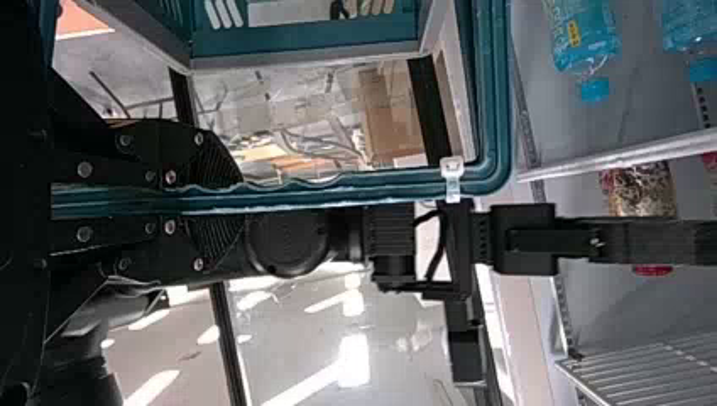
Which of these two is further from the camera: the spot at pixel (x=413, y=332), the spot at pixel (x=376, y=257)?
It's the spot at pixel (x=413, y=332).
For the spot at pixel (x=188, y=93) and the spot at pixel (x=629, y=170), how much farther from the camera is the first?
Roughly 42.1 centimetres.
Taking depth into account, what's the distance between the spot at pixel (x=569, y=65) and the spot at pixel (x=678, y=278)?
approx 39.4 centimetres
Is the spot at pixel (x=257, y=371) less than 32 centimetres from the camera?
No.
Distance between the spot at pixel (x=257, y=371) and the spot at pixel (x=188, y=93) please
Somewhere around 62.1 centimetres.
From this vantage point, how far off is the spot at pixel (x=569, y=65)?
About 43.7 centimetres.
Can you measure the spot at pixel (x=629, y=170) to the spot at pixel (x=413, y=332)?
My estimate is 47.9 centimetres.
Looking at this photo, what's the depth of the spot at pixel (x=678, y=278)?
It's about 56.2 centimetres away.
